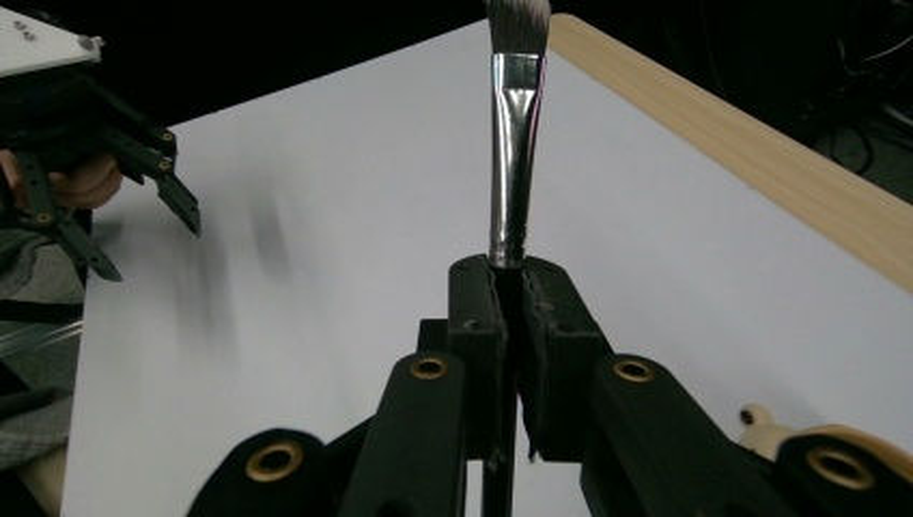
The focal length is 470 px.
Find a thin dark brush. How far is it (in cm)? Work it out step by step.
Position in the image: (517, 37)
Endpoints: (492, 28), (548, 28)
Apparent size = 548 − 492 = 56 px
Physical size ≈ 1.1 cm
Depth = focal length × physical size ÷ apparent size = 470 × 1.1 ÷ 56 = 9.2 cm
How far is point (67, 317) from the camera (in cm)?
113.5
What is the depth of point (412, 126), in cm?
47.3
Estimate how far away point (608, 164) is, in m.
0.395
